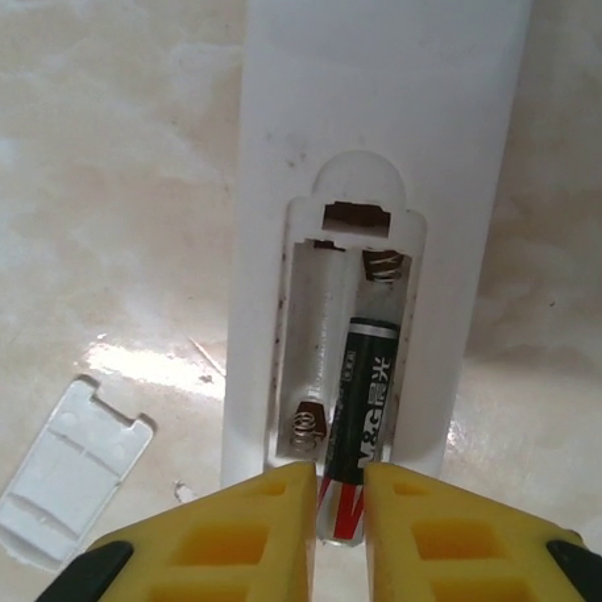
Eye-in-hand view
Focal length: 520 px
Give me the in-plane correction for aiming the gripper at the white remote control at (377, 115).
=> Shift it 0.6cm right and 6.1cm up.
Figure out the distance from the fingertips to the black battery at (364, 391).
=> The black battery at (364, 391) is 1.8cm away.
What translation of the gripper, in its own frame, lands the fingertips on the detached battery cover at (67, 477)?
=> You'd move 7.5cm left, 3.5cm down and 3.7cm forward.
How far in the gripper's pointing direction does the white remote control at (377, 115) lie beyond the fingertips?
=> 2.3cm or so.
